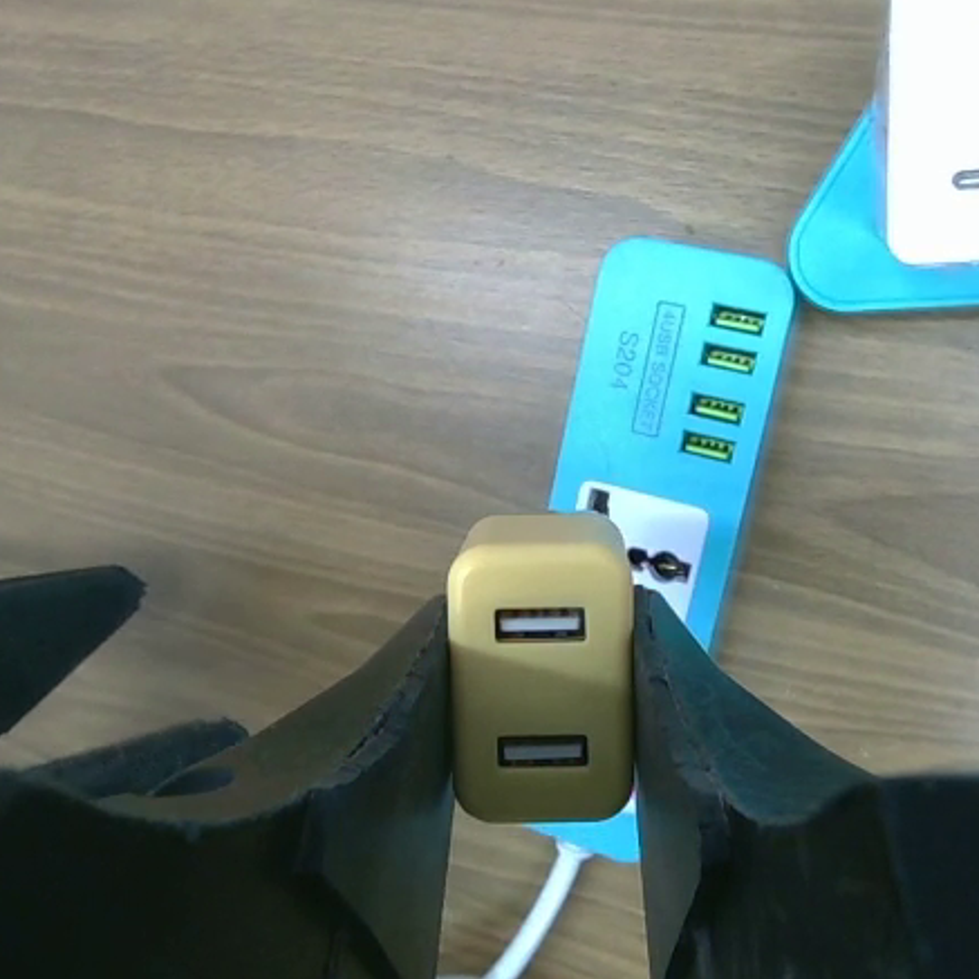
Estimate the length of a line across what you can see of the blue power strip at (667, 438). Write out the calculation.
Actual size ≈ 4.9 cm
Edge pixels: (567, 416), (757, 459)
Size in the image = √((757 - 567)² + (459 - 416)²) = 195 px
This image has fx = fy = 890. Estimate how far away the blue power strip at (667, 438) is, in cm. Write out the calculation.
Distance = focal length × actual size / size in the image = 890 × 4.9 / 195 = 22.4 cm
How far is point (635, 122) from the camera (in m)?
0.24
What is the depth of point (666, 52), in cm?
23.9
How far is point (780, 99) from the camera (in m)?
0.23
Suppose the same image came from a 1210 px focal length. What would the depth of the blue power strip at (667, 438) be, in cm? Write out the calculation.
Distance = focal length × actual size / size in the image = 1210 × 4.9 / 195 = 30.4 cm
